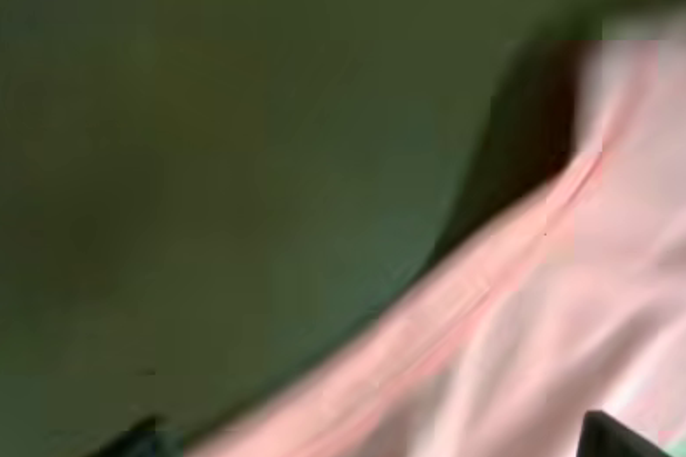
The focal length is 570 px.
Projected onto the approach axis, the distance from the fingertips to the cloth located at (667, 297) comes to 10.5 cm.
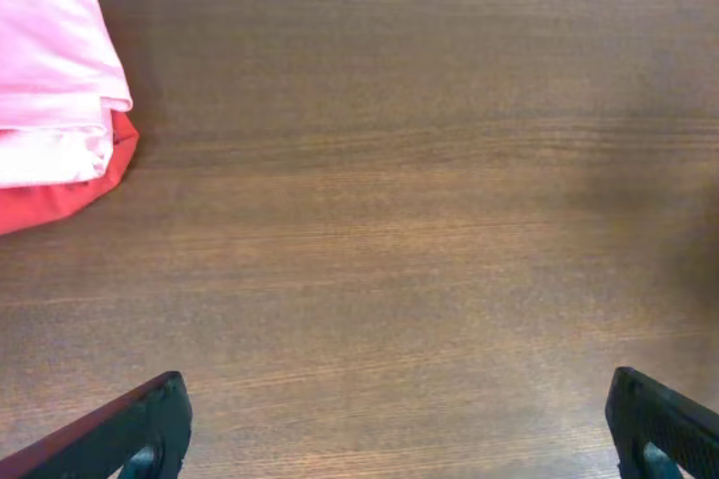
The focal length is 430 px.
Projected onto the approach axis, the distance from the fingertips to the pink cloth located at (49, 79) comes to 26.1 cm.
